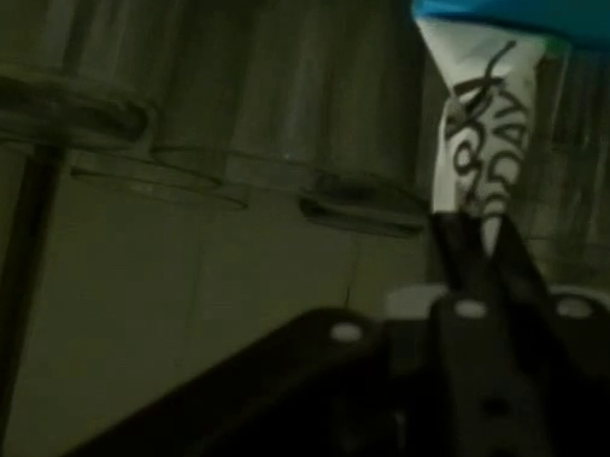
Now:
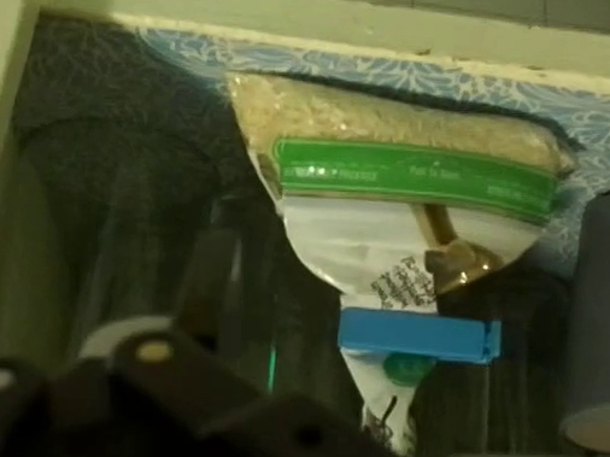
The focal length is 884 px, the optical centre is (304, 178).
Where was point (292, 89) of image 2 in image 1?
out of view
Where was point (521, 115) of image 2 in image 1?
out of view
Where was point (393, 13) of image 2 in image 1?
out of view
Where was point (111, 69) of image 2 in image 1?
out of view
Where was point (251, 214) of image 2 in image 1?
out of view
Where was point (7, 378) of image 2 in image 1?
on the gripper
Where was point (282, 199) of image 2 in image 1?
out of view
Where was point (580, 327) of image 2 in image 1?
out of view
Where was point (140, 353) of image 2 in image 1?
on the gripper
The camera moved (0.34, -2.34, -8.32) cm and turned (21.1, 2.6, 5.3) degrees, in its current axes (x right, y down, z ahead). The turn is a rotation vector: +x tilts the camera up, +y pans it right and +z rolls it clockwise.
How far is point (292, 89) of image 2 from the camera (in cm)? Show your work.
In image 1: out of view, so can't triangulate
Estimated depth ≈ 31.8 cm
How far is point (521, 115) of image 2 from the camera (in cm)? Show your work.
In image 1: out of view, so can't triangulate
Estimated depth ≈ 33.4 cm
